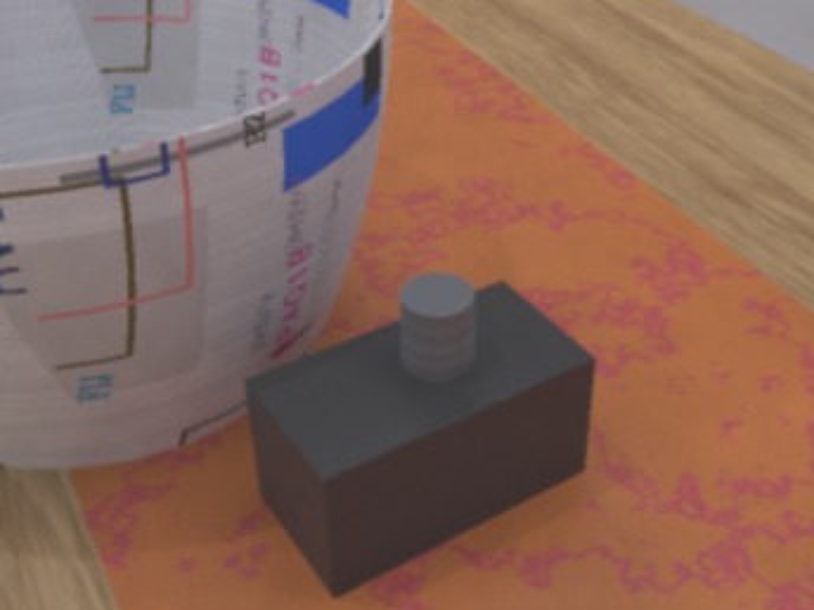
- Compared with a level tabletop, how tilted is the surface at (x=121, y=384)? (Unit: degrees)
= 74
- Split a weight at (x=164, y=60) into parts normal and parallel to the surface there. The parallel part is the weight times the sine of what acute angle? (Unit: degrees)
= 77
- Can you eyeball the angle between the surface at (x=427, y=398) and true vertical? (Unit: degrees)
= 90
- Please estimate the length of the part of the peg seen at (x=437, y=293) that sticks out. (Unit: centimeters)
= 2.0
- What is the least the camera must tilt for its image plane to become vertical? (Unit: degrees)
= 37
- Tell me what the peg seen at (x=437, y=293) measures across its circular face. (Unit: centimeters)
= 1.8
